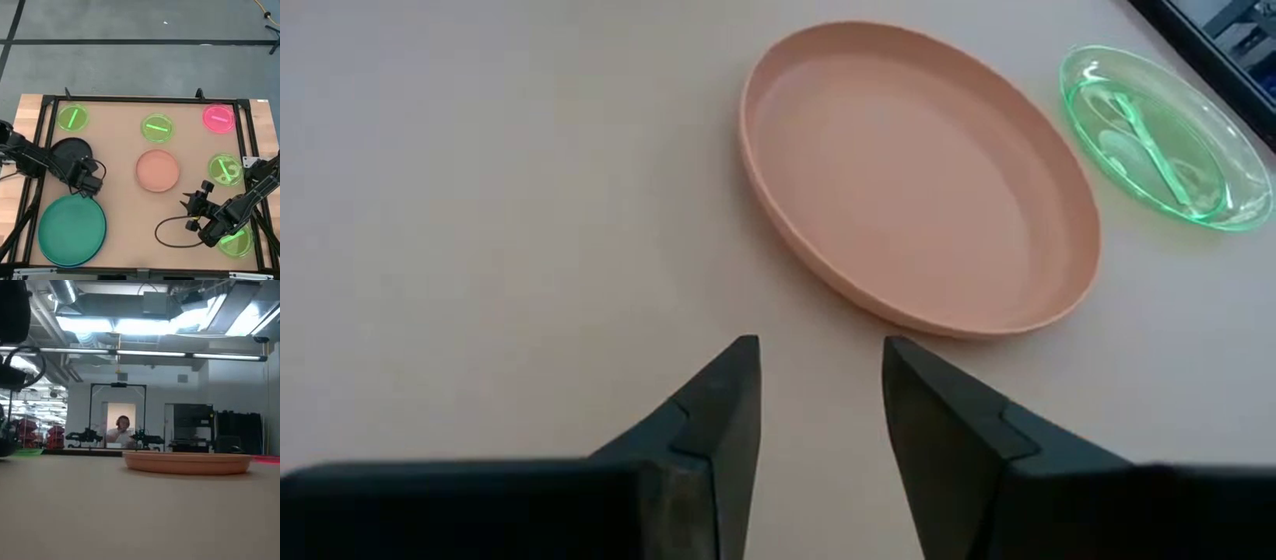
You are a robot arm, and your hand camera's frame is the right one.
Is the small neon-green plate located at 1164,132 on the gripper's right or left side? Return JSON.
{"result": "right"}
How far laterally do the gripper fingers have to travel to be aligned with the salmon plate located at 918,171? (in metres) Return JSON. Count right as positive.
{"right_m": 0.060}
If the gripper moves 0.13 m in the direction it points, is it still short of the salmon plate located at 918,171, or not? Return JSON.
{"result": true}
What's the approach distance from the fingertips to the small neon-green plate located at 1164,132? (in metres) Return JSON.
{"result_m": 0.270}
